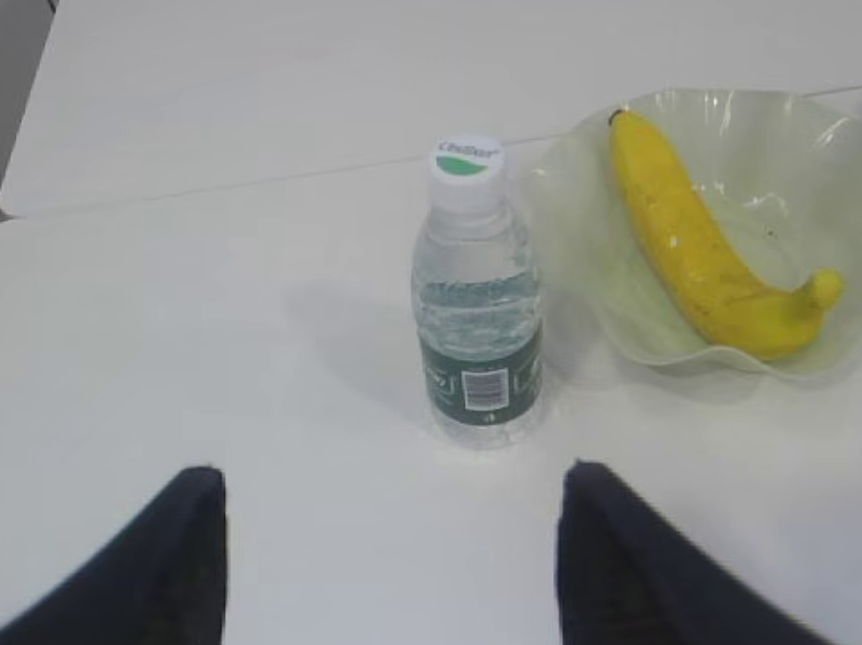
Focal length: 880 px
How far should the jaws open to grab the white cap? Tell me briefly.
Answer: 0.027 m
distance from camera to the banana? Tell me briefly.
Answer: The depth is 0.443 m.
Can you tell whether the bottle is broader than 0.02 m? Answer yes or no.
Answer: yes
